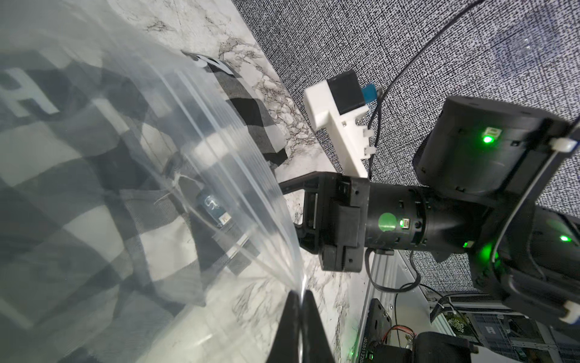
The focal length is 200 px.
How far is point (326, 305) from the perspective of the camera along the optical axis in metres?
0.316

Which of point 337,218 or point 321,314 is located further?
point 321,314

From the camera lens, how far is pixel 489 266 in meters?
0.135

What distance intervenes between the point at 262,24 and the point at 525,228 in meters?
0.524

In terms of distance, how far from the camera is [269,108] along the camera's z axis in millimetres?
363

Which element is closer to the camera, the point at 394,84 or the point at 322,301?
the point at 322,301

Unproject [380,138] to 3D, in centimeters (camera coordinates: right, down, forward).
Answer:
(19.0, -9.7, 45.4)

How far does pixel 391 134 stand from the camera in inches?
17.31

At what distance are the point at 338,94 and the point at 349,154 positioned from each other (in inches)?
1.78

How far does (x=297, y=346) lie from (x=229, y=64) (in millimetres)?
361

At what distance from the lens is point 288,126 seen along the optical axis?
0.388 m

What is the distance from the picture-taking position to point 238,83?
0.294m

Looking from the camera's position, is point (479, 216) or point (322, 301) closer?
point (479, 216)

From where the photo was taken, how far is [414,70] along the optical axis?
368 mm

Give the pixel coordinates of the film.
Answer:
[94,188]

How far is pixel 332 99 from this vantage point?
15.9 centimetres

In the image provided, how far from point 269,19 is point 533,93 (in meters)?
0.488

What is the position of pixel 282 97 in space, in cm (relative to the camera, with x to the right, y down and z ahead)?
(-2.6, -16.1, 39.9)
